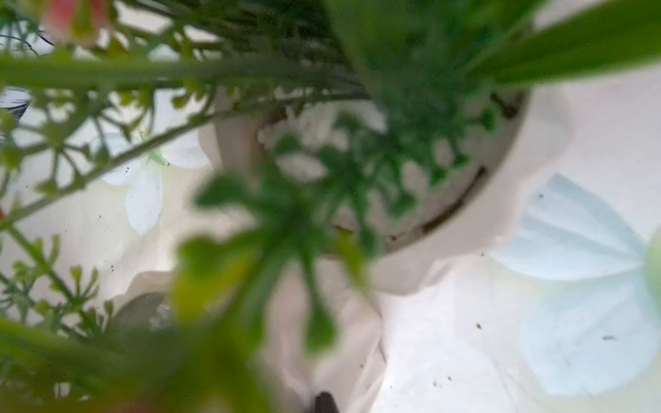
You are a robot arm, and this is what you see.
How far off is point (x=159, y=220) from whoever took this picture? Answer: approximately 21.8 centimetres
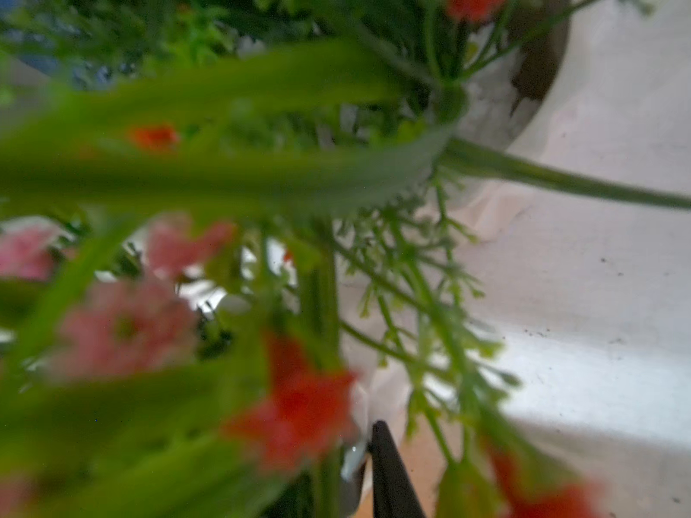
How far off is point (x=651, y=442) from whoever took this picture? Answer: approximately 11.6 centimetres
